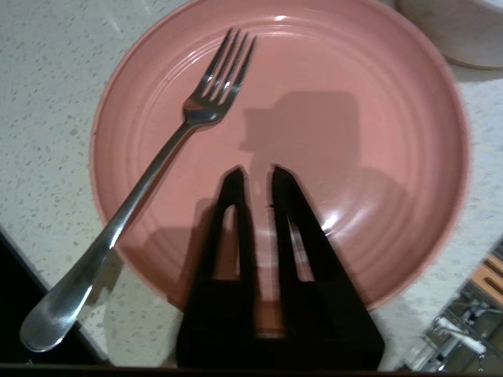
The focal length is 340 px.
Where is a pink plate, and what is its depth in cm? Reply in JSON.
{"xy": [334, 105], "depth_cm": 19.3}
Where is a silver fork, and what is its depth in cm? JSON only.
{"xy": [157, 166], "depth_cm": 19.6}
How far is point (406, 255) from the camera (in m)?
0.165
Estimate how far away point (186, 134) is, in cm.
20.3
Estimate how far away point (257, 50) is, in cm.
20.4
